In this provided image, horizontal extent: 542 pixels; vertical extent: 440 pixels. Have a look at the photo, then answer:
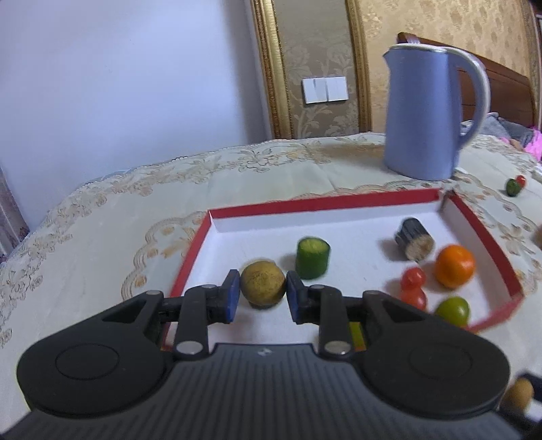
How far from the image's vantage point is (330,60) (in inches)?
29.58

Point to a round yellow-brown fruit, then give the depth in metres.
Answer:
(263, 283), 0.141 metres

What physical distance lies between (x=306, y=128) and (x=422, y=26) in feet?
2.733

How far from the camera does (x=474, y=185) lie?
0.327m

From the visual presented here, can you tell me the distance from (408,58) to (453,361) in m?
0.419

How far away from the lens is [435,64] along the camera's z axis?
27.1 centimetres

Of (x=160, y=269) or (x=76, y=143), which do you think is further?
(x=76, y=143)

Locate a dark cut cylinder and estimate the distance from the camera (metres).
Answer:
(414,244), 0.217 metres

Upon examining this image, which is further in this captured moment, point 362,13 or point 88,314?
point 362,13

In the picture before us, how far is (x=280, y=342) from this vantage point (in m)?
0.183

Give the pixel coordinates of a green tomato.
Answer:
(452, 310)

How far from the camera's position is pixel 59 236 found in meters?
0.383

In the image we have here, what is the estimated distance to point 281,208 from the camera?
0.991ft

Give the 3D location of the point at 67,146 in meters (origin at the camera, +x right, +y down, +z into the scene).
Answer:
(-0.771, -0.265, 0.739)

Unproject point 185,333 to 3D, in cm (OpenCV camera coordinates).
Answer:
(-2.4, 3.6, 6.7)

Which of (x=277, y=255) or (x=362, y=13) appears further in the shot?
(x=362, y=13)

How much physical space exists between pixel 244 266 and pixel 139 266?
0.138m

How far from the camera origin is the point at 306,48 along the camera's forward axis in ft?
2.359

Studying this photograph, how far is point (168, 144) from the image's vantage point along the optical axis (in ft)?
2.813

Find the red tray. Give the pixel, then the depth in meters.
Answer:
(322, 202), 0.295 meters

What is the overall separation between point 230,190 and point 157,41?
2.253ft
